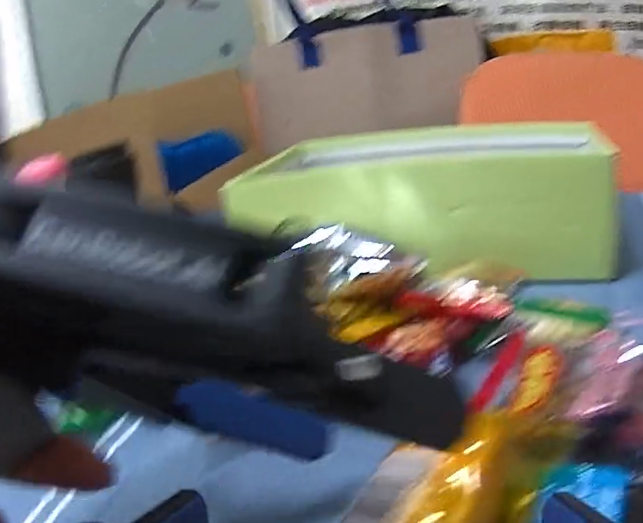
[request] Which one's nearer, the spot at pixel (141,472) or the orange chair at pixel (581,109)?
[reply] The spot at pixel (141,472), I think.
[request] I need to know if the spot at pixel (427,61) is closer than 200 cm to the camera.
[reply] yes
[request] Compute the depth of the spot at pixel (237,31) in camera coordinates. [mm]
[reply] Roughly 1348 mm from the viewpoint.
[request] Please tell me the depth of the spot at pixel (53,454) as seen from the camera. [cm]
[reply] The camera is 13.7 cm from the spot at pixel (53,454).
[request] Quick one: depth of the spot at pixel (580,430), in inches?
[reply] The depth is 7.7 in.
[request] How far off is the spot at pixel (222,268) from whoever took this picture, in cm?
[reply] It's about 9.4 cm away.
